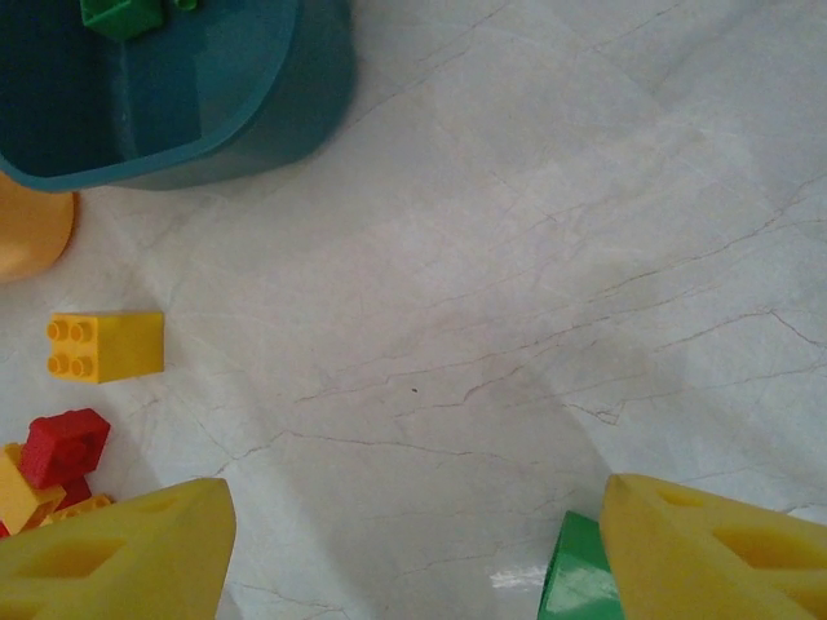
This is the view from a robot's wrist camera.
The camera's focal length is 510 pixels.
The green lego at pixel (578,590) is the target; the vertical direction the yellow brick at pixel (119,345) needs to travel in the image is down.
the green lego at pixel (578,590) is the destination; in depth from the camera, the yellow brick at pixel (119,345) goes closer
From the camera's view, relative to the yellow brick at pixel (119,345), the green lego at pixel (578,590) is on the right.
